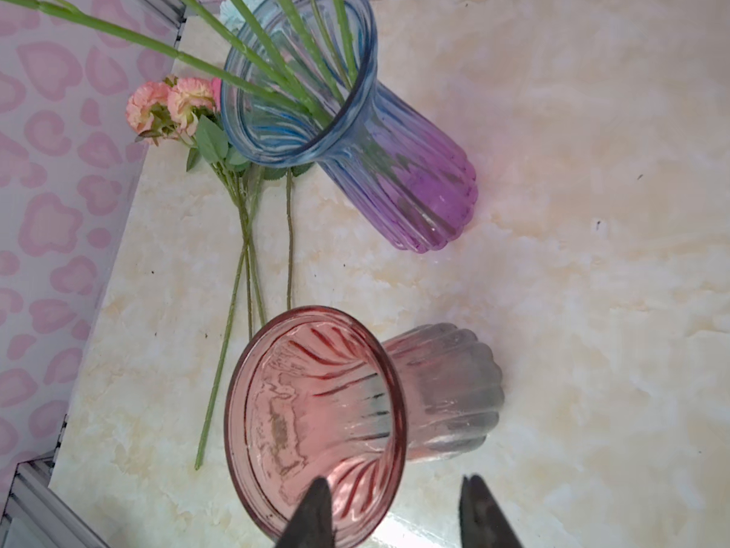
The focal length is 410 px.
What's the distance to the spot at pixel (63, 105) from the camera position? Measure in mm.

631 mm

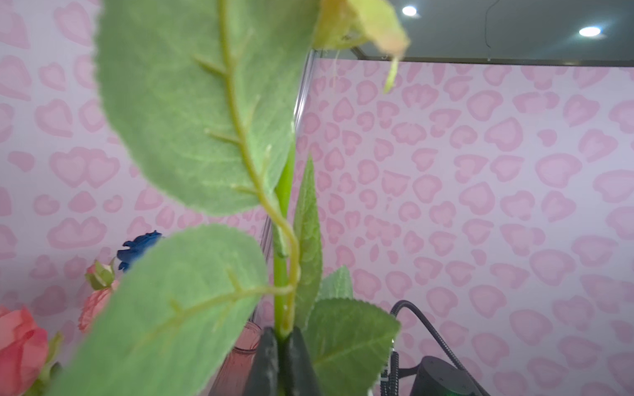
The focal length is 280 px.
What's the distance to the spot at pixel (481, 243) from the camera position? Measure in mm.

751 mm

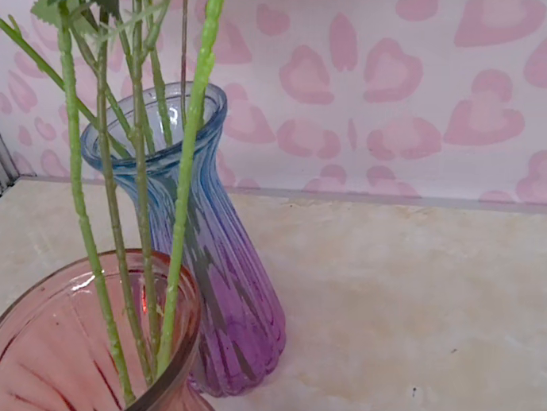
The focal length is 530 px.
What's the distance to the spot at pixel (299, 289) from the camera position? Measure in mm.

514 mm

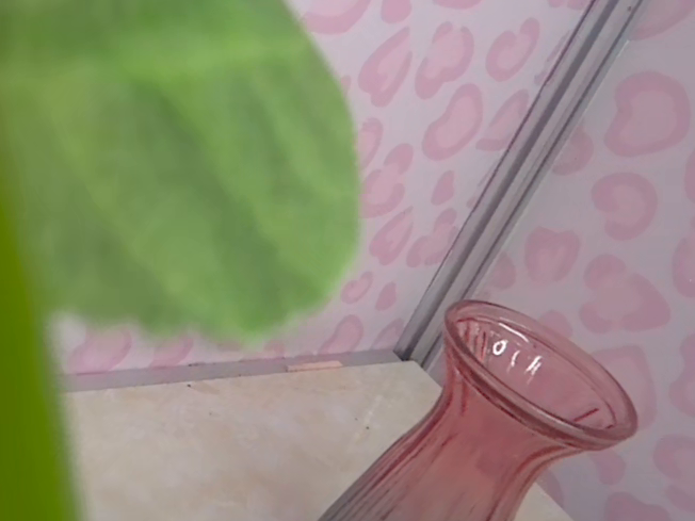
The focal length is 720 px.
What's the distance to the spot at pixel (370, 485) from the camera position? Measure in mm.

452 mm

